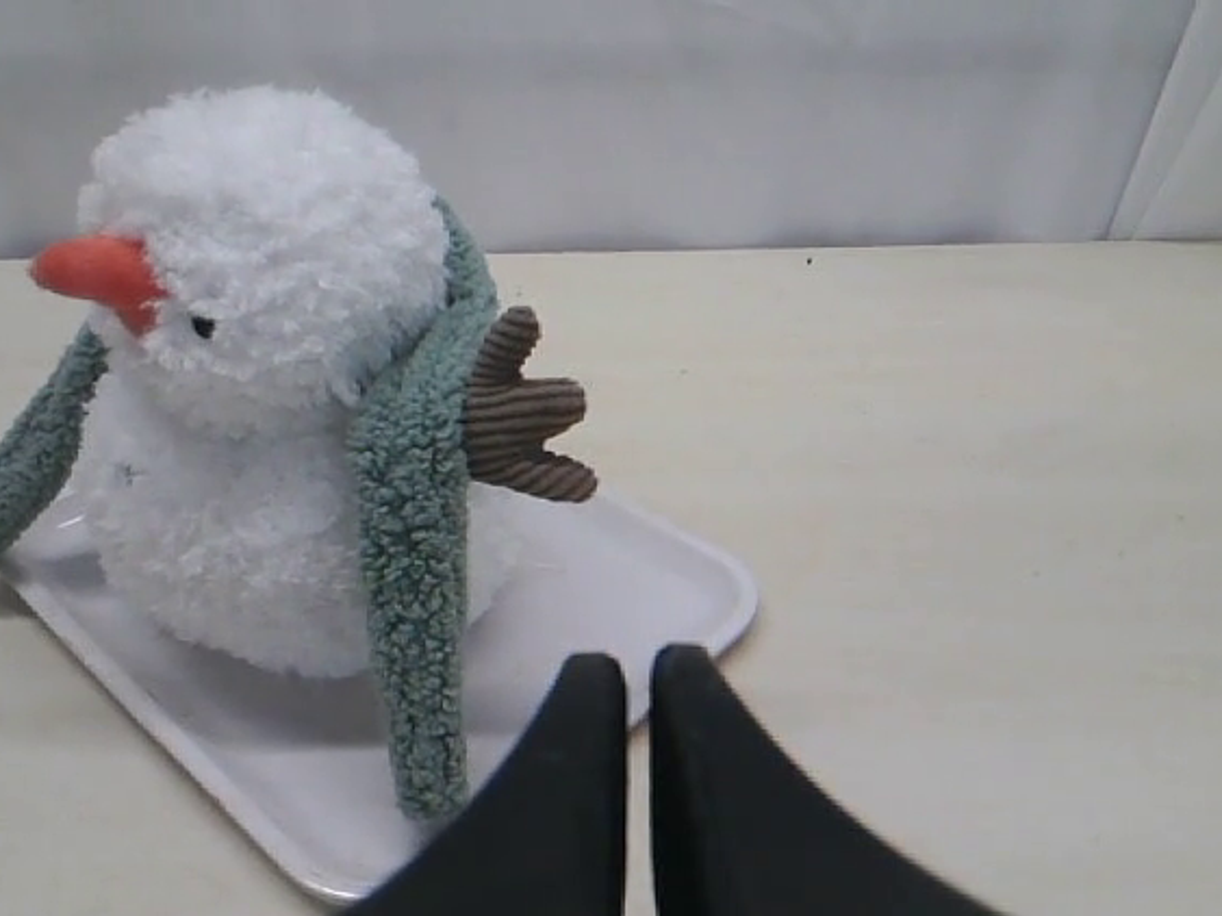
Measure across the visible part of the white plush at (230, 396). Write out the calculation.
True size ≈ 16.9 cm
Opposite edges: (181, 637), (294, 91)
Apparent size = √((294 - 181)² + (637 - 91)²) = 558 px
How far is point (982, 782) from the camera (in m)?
0.34
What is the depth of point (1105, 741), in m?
0.36
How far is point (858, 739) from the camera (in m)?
0.36
